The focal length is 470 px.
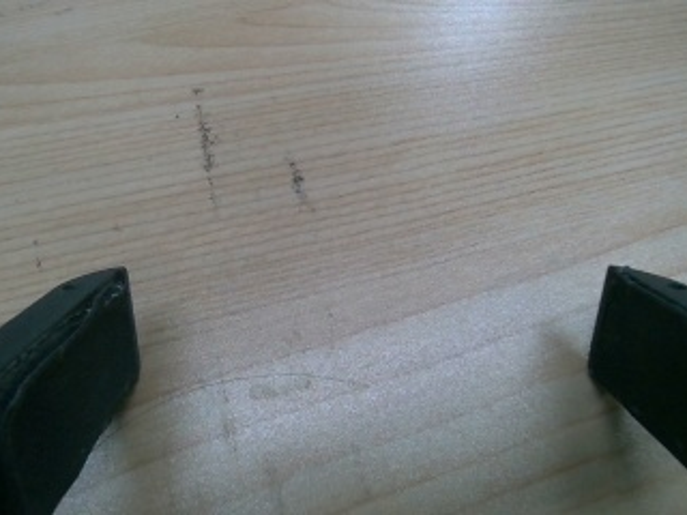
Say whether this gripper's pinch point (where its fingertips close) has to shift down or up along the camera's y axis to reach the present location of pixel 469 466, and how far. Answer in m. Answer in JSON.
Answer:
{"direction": "down", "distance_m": 0.032}

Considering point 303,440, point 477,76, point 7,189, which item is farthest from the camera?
point 477,76

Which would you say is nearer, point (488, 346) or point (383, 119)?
point (488, 346)

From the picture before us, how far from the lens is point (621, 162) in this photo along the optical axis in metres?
0.124

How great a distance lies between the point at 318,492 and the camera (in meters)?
0.086

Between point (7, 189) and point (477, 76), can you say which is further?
point (477, 76)

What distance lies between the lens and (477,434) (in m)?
0.092

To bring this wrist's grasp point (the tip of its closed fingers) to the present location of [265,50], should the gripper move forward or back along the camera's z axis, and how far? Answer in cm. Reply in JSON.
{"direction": "forward", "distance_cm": 2.4}

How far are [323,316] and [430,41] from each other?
0.092 metres

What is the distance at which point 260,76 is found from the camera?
0.133 metres

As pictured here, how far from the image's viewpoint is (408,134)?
4.94 inches

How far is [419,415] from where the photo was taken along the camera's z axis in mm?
94

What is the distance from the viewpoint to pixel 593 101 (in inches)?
5.23

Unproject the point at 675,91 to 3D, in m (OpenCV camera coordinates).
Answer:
(0.093, -0.047, 0.136)

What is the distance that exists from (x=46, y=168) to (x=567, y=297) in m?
0.132

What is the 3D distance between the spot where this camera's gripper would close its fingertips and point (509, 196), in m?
0.045

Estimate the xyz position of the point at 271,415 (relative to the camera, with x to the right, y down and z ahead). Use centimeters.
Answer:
(-1.4, 3.1, 9.2)

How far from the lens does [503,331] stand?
102 mm

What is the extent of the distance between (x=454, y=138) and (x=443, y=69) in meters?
0.025

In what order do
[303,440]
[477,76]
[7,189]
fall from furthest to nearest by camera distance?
[477,76], [7,189], [303,440]

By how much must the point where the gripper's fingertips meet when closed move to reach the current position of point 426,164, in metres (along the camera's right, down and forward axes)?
(0.019, -0.032, 0.007)

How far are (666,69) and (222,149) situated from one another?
0.129 metres

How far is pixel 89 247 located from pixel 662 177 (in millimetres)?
143

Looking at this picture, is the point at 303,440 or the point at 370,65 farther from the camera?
the point at 370,65

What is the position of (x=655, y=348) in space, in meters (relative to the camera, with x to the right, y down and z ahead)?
(0.048, 0.014, 0.075)

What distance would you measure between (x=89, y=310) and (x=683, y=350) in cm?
8.8

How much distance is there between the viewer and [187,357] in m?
0.097
